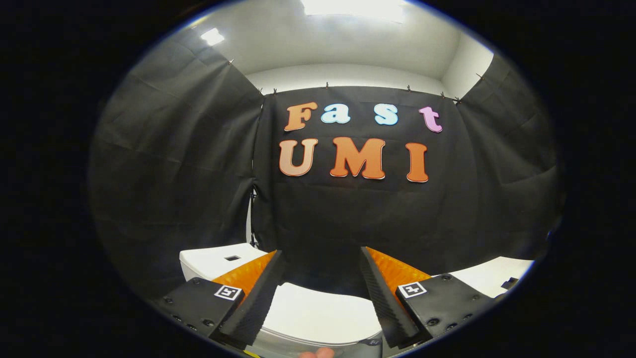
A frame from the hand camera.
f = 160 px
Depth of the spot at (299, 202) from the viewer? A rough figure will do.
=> ~127 centimeters
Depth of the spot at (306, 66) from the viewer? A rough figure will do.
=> ~175 centimeters
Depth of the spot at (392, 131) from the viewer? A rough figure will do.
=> ~115 centimeters
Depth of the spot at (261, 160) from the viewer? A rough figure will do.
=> ~142 centimeters
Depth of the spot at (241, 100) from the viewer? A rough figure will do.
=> ~117 centimeters
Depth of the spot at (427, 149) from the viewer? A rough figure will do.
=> ~106 centimeters
